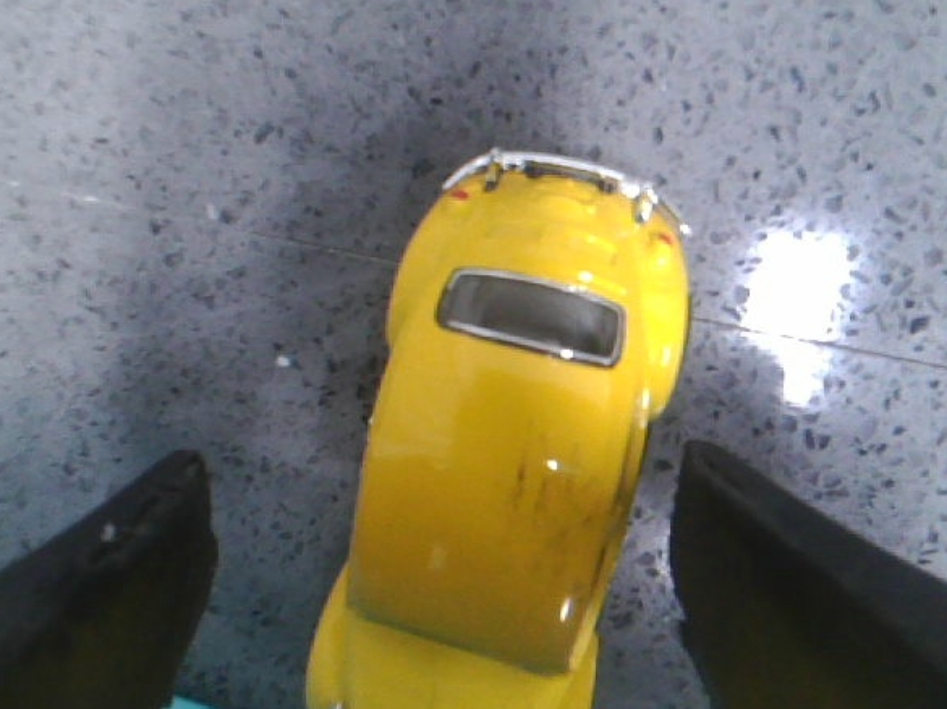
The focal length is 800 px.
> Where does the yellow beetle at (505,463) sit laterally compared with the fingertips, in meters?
0.010 m to the right
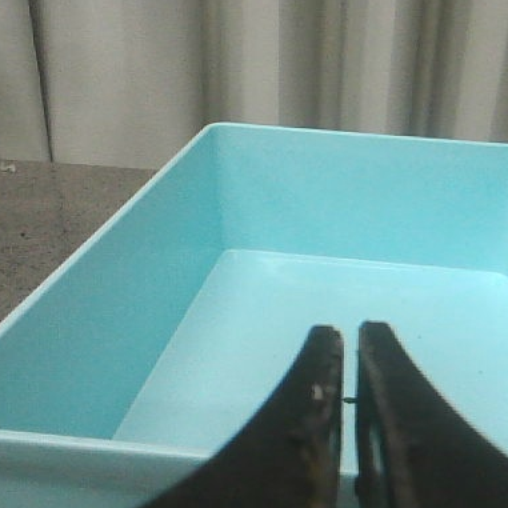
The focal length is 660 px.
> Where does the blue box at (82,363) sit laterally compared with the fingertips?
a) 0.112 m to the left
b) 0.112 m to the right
a
